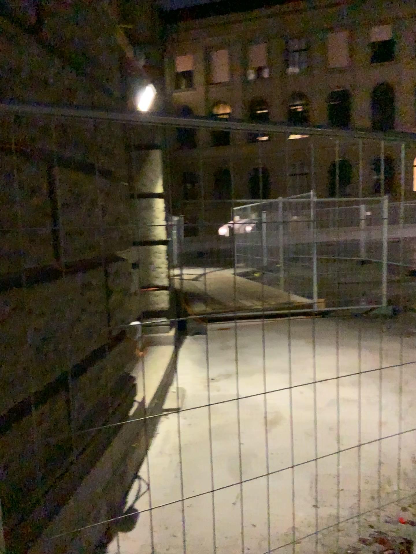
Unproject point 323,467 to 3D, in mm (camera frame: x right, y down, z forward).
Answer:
(746, 1268, 2979)

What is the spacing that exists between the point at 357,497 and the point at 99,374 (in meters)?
1.65

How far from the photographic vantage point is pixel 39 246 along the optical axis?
1.95 metres

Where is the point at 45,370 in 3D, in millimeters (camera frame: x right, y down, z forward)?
(-661, 406, 1890)

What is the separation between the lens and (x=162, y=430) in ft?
11.2

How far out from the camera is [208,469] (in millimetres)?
2963

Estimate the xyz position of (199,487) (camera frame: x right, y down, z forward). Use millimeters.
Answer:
(-47, 1303, 2785)

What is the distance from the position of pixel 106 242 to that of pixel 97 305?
0.39m

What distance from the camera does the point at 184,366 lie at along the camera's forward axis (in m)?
4.37

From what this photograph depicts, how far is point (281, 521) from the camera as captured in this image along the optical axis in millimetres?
2498

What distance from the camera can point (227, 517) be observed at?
99.2 inches

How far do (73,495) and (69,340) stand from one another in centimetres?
69

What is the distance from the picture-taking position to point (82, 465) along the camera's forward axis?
207 centimetres

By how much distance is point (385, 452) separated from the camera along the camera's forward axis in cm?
302

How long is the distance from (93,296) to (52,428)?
84cm

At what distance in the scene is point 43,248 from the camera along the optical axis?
1972 millimetres
